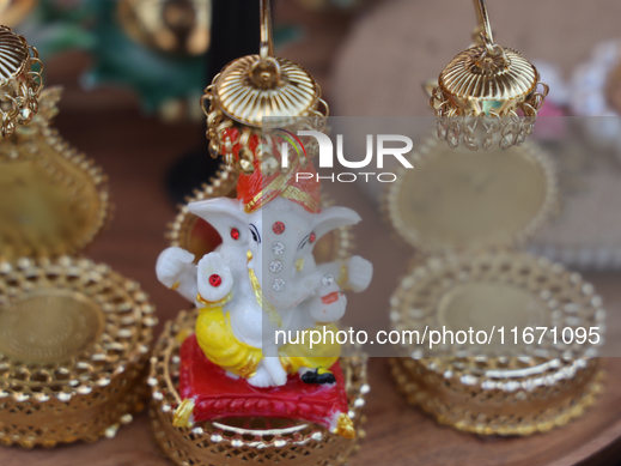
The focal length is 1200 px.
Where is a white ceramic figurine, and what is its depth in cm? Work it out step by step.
Pixel: (267, 280)
Edge pixels: (267, 177), (267, 386)
Span in the image = 386 − 177 = 209 px
Physical span ≈ 5.4 cm
Depth = focal length × physical span / span in the image = 1200 × 5.4 / 209 = 31.0 cm
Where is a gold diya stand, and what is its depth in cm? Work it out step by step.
Pixel: (489, 294)
Edge pixels: (444, 143), (523, 433)
Span in the image = √((523 − 444)² + (433 − 143)²) = 301 px
Physical span ≈ 9.2 cm
Depth = focal length × physical span / span in the image = 1200 × 9.2 / 301 = 36.7 cm
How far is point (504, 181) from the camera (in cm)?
38.2
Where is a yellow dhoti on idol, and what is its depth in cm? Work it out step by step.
Pixel: (251, 356)
Edge pixels: (196, 337), (338, 358)
Span in the image = √((338 − 196)² + (358 − 337)²) = 144 px
Physical span ≈ 3.8 cm
Depth = focal length × physical span / span in the image = 1200 × 3.8 / 144 = 31.7 cm
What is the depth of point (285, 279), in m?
0.304
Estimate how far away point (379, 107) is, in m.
0.450
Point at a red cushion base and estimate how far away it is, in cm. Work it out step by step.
Pixel: (253, 398)
Edge pixels: (180, 380), (347, 409)
Span in the image = √((347 − 180)² + (409 − 380)²) = 169 px
Physical span ≈ 4.5 cm
Depth = focal length × physical span / span in the image = 1200 × 4.5 / 169 = 32.0 cm
